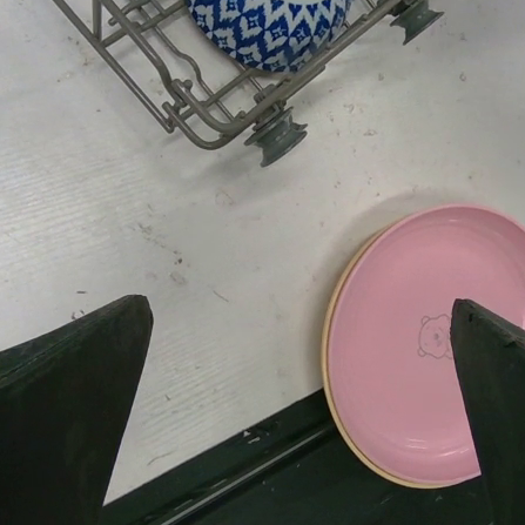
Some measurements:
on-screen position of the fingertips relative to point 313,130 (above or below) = below
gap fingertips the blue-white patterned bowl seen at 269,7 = 8 inches
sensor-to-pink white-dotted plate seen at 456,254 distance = 15 inches
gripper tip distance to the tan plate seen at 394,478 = 10 inches
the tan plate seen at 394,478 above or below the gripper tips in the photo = below
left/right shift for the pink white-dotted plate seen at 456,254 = right by 4 inches
